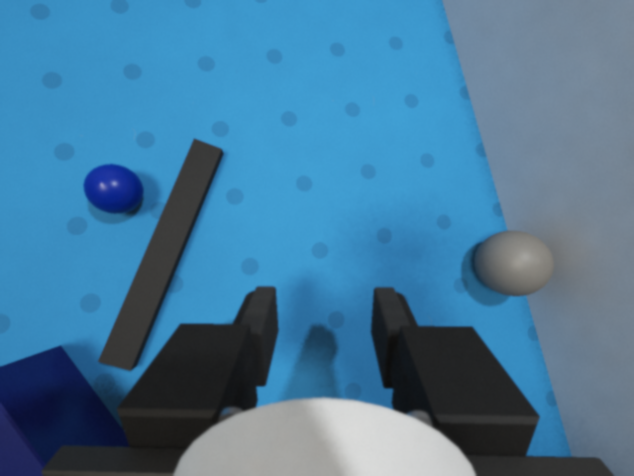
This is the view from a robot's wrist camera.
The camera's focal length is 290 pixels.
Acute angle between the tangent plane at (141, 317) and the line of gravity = 90 degrees
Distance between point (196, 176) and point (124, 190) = 3.9 centimetres
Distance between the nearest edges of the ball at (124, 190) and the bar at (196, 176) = 1.3 centimetres
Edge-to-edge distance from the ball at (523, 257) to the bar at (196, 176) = 18.0 centimetres
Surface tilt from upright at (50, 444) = 0 degrees
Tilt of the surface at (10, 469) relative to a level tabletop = 0 degrees
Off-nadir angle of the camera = 11 degrees
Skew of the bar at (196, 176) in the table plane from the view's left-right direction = 71 degrees
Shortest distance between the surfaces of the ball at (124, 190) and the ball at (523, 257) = 21.2 centimetres
